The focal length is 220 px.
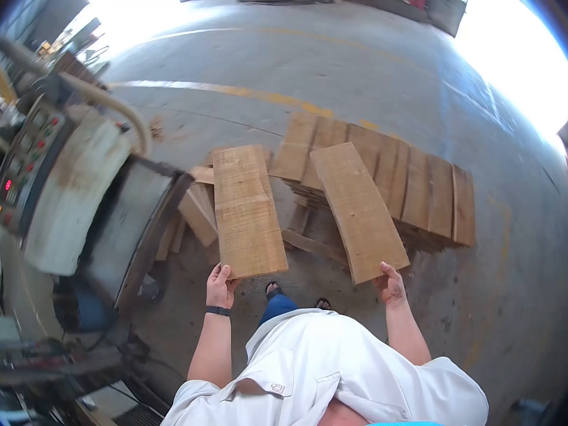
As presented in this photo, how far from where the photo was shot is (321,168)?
77.1cm

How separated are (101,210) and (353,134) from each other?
4.829 feet

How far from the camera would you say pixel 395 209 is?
3.525ft

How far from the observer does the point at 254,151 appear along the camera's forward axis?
2.714ft

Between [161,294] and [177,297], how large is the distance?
16.6 cm

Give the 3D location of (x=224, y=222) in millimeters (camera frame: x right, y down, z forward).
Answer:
(-181, 28, 646)

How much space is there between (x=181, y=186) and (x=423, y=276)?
176.9 centimetres

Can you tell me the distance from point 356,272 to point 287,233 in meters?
0.879

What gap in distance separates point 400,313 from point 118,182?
1244 mm

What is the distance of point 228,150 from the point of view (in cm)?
83.7

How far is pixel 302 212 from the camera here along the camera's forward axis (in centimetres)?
151.6

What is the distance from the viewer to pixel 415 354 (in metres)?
0.393

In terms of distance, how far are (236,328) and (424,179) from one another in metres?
1.629

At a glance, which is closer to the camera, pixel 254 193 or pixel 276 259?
pixel 276 259

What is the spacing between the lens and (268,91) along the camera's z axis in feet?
6.684

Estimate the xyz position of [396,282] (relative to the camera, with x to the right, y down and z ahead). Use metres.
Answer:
(0.320, 0.189, 0.534)

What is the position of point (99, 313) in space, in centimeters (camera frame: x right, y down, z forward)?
(-140.1, 74.5, 108.3)

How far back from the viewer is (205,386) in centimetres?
26.2

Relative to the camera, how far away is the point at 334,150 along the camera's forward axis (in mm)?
811
